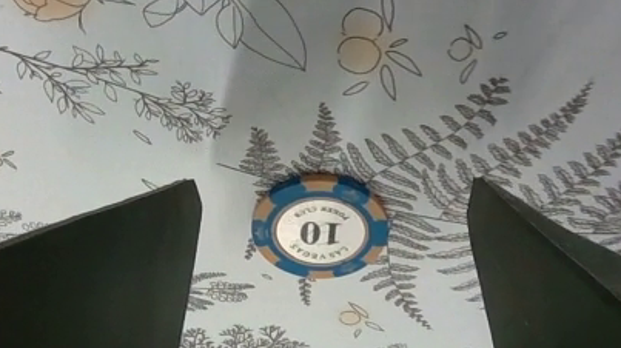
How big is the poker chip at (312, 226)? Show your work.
True size ≈ 3.9 cm
Edge pixels: (253, 226), (387, 226)
Size in the image = 387 − 253 = 134 px
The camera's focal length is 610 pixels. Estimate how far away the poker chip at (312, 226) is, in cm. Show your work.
Distance = focal length × true size / size in the image = 610 × 3.9 / 134 = 17.8 cm
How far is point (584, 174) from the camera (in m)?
0.168
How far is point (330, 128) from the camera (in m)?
0.158
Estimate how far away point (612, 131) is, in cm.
16.0
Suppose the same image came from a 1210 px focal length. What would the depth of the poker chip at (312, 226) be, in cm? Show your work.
Distance = focal length × true size / size in the image = 1210 × 3.9 / 134 = 35.2 cm
